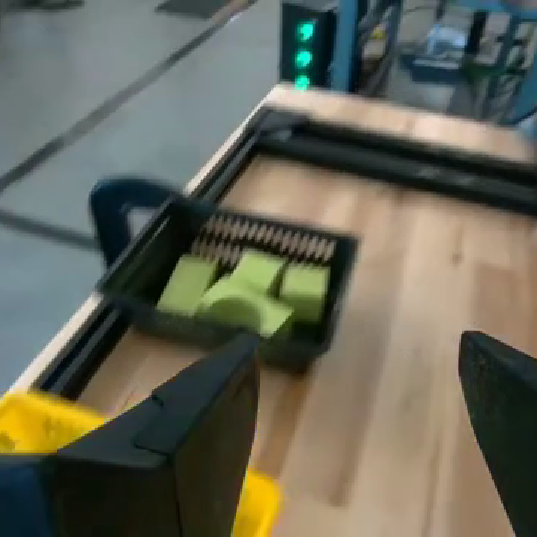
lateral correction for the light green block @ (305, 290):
Left.
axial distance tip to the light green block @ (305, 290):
9.0 inches.
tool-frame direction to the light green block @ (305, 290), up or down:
Down.
